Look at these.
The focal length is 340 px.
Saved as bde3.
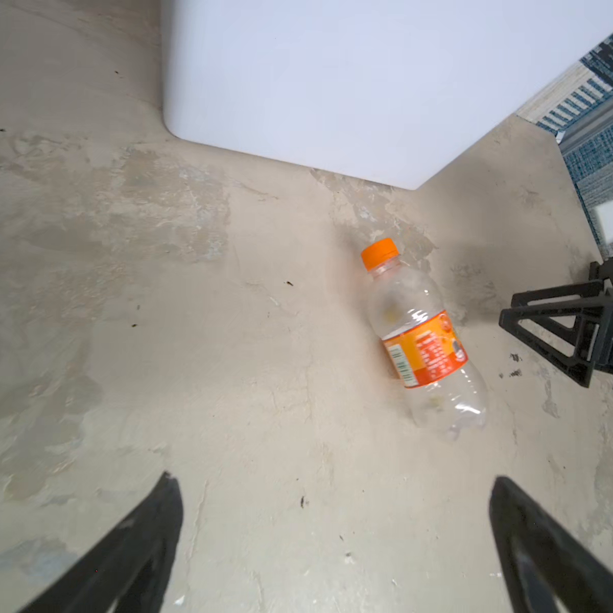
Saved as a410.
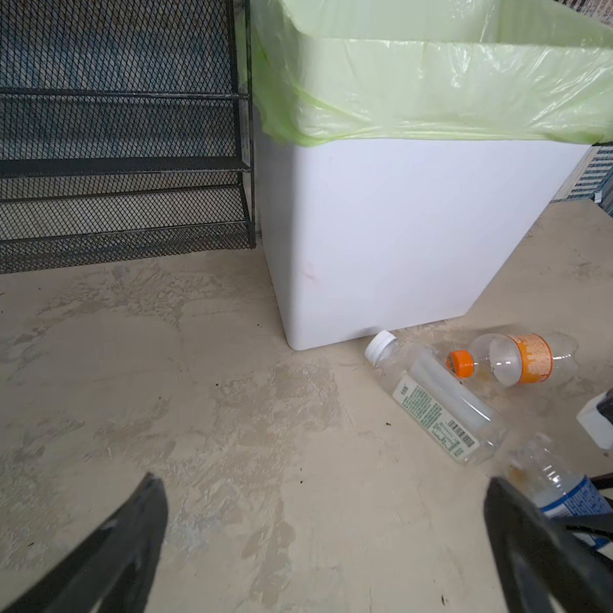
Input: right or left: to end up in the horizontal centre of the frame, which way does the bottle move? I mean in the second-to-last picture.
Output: Left.
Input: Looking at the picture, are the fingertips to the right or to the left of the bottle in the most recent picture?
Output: Left.
